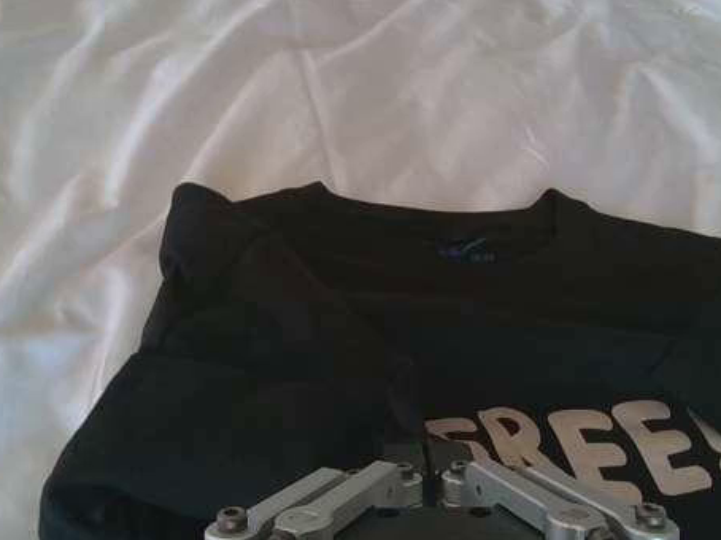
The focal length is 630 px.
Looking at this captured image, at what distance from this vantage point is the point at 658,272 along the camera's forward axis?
416mm

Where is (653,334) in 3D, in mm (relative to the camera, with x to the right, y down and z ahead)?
(166, 36, 346)

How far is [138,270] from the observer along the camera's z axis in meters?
0.335

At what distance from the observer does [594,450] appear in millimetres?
298

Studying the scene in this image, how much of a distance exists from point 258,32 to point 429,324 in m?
0.395

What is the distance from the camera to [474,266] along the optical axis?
1.247 ft

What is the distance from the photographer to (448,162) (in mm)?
484

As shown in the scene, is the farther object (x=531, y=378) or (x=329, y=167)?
(x=329, y=167)

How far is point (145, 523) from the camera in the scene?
0.220m

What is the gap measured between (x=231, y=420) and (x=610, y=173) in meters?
0.398

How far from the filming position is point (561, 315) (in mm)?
356

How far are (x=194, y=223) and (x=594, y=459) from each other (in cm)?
23.3

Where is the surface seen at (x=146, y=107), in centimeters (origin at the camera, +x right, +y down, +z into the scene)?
(-15.6, -11.9, 47.4)

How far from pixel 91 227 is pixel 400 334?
7.22 inches

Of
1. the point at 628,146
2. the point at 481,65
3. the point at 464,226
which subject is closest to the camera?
the point at 464,226

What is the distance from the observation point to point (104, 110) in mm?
468

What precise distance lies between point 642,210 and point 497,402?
26.2 centimetres

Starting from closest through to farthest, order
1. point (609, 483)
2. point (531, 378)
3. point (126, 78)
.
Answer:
point (609, 483) → point (531, 378) → point (126, 78)

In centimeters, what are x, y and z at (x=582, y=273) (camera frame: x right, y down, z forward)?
(14.1, 0.3, 39.3)

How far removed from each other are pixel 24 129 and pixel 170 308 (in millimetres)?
233

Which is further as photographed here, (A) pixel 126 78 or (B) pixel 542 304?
(A) pixel 126 78

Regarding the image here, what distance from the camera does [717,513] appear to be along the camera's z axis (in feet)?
0.919

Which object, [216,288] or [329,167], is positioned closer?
[216,288]
